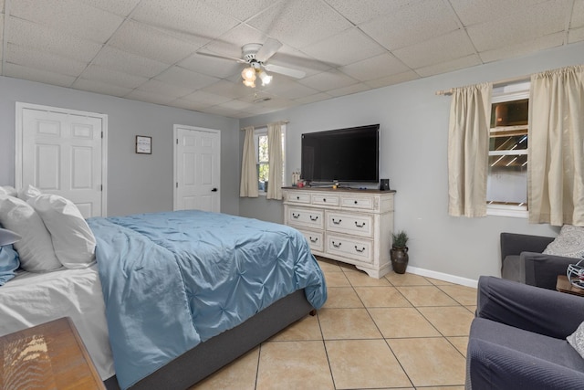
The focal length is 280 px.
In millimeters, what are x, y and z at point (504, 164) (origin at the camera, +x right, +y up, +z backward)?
(2351, 334, -3084)

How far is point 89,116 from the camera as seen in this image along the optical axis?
399 cm

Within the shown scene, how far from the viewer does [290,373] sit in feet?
5.84

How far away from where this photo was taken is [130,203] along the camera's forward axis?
4.41 m

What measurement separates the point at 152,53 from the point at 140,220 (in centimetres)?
166

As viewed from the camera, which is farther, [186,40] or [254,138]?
[254,138]

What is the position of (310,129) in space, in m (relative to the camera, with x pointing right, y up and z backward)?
(0.31, 1.09, -4.62)

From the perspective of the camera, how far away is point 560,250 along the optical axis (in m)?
2.15

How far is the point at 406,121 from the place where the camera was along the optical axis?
3590mm

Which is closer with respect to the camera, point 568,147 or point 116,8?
point 116,8

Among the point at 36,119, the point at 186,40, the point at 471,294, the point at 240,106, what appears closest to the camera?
the point at 186,40

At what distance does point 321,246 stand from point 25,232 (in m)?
3.22

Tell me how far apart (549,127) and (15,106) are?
5.91 m

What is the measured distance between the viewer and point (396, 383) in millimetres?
1695

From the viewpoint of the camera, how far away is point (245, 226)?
2.44m

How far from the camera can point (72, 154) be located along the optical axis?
3.87m

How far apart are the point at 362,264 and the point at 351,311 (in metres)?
1.06

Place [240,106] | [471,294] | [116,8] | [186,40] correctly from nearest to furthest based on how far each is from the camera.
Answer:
[116,8], [186,40], [471,294], [240,106]

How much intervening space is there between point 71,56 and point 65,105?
132 centimetres

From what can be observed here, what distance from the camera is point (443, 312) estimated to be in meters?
2.59

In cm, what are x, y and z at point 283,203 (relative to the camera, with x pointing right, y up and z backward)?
(-15, -14, -479)

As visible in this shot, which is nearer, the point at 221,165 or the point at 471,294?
the point at 471,294

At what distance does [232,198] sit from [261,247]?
3.89 meters
